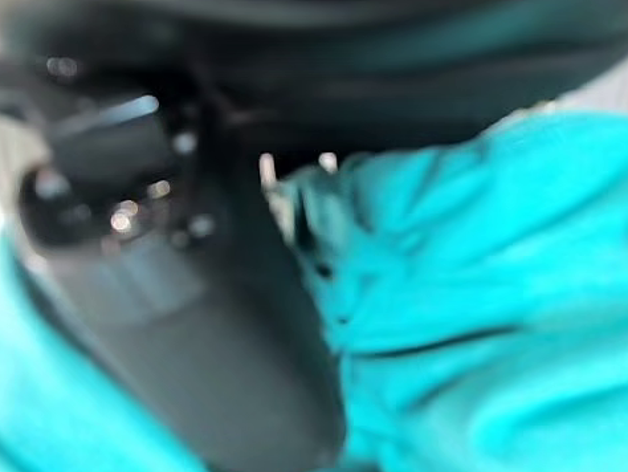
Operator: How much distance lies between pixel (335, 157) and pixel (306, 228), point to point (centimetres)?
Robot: 2.0 cm
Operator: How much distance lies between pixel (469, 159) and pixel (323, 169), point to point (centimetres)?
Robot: 3.9 cm
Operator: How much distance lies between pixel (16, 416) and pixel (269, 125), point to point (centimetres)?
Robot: 8.2 cm
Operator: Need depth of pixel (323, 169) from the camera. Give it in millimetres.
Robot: 109 mm
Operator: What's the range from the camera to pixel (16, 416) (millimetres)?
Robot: 91 mm
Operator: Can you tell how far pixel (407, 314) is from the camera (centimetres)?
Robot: 10.4 cm
